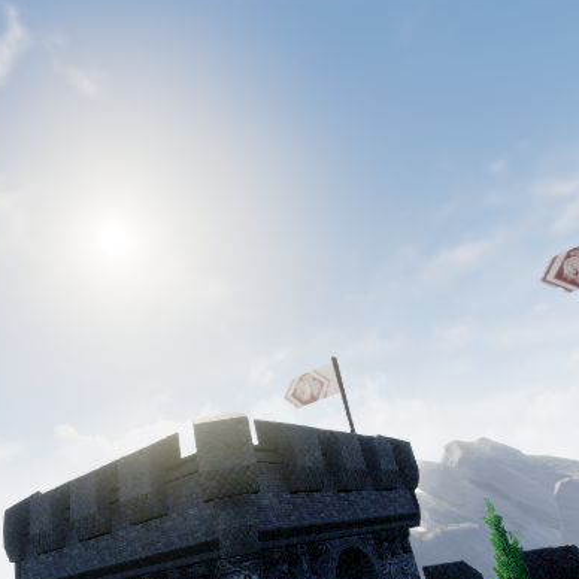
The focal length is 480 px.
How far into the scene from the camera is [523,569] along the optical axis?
18328 mm

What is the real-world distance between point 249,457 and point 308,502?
3.02m

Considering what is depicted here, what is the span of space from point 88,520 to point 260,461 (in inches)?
221

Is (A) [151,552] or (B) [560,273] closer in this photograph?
(A) [151,552]

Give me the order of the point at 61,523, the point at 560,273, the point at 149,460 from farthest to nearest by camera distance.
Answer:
1. the point at 560,273
2. the point at 61,523
3. the point at 149,460

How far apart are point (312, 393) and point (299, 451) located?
862 centimetres

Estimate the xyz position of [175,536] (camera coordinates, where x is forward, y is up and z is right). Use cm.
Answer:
(1114, -638, -293)

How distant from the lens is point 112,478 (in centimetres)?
1341

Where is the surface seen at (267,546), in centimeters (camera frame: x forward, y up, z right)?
(1073, -631, -55)

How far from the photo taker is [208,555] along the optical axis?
10.5 m

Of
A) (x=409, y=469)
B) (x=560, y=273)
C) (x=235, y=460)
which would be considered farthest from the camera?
(x=409, y=469)

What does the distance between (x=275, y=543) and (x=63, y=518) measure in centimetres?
767

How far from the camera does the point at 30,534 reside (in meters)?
14.0

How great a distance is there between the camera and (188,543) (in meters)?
10.7

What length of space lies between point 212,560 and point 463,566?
8177 millimetres

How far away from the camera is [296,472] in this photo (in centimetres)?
1231

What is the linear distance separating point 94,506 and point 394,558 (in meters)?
10.4

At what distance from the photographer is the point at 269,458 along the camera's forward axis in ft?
39.9

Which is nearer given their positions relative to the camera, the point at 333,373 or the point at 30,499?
the point at 30,499

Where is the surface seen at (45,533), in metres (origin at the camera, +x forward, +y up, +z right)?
(13.65, -7.93, -7.84)

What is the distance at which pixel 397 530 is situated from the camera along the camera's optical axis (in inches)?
643

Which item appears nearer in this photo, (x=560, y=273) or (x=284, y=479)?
(x=284, y=479)

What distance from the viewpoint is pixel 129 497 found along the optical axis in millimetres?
11810
